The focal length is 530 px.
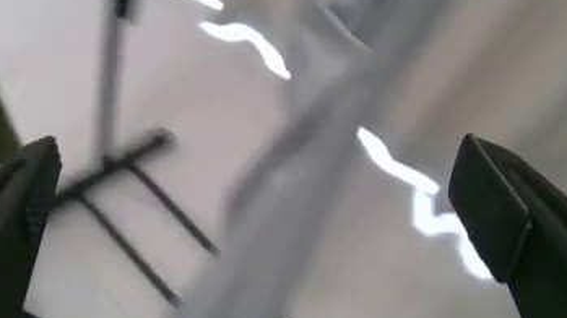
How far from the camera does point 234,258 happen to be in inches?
21.28

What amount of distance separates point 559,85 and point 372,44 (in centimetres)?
94.4

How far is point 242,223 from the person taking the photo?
508mm

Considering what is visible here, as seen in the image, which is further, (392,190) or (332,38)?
(392,190)

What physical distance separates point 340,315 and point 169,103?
67.9 centimetres

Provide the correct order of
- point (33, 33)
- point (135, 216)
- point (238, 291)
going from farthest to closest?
point (33, 33), point (135, 216), point (238, 291)

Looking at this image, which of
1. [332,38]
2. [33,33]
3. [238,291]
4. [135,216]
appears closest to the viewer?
[332,38]

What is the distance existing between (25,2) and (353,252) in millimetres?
1121

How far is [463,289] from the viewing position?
4.370ft

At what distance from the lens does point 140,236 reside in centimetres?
110.5

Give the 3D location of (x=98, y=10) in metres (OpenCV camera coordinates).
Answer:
(-0.543, -0.436, 1.474)

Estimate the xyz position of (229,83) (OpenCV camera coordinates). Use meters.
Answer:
(-0.159, -0.218, 1.498)

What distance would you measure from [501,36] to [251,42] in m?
0.747

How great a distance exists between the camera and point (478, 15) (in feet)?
3.818

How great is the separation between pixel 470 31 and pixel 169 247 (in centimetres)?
80.1

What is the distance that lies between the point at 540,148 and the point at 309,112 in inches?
39.44

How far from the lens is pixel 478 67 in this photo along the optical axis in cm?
121.3

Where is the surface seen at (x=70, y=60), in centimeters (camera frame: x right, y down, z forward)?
(-56.6, -26.3, 132.9)

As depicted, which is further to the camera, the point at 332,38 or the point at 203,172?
the point at 203,172

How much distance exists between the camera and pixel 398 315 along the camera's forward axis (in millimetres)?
1217

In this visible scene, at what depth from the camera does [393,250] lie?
1326mm

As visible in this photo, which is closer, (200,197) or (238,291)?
(238,291)

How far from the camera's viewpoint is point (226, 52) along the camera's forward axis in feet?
5.167
